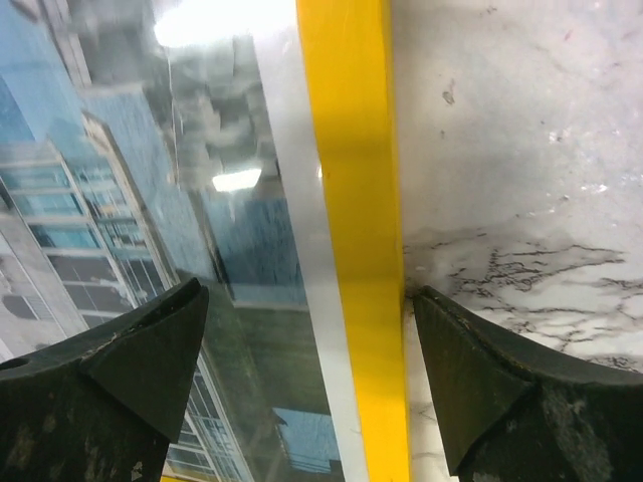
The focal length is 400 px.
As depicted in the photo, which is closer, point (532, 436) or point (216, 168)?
point (532, 436)

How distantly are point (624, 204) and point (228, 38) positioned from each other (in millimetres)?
128

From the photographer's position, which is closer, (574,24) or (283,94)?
(574,24)

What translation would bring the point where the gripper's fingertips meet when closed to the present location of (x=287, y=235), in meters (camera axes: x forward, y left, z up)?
(-0.002, 0.008, 0.023)

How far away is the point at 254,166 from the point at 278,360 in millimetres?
96

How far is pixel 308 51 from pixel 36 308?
213 millimetres

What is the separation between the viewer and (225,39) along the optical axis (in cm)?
11.7

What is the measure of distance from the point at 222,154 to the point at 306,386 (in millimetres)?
116

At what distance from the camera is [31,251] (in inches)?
7.61

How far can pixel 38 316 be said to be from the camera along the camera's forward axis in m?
0.22

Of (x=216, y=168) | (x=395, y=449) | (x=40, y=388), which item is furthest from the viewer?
(x=395, y=449)

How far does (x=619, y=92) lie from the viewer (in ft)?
0.33

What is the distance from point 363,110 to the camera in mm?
110

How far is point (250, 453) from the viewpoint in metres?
0.24

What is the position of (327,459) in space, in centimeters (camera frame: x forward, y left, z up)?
(21.8, -0.1, -12.0)

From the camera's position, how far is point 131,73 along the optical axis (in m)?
0.13

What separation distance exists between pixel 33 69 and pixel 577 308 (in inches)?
8.32

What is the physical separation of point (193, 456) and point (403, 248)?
0.705ft

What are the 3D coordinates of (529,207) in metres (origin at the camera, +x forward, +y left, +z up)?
(0.123, -0.065, 0.012)

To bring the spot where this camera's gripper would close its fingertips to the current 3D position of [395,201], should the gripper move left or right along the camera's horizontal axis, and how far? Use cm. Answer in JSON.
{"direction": "right", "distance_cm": 2.8}

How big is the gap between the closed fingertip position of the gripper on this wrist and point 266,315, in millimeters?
33

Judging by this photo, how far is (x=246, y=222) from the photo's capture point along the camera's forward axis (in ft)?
0.49

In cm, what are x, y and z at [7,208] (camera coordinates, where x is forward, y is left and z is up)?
(18.1, 14.8, 1.7)

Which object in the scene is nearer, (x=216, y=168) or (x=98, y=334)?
(x=98, y=334)

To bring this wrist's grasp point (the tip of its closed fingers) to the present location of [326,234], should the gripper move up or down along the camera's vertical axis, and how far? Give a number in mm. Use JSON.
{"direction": "up", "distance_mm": 23}

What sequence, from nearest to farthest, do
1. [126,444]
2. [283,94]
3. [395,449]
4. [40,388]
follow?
[40,388]
[126,444]
[283,94]
[395,449]

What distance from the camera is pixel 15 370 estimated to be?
0.07 meters
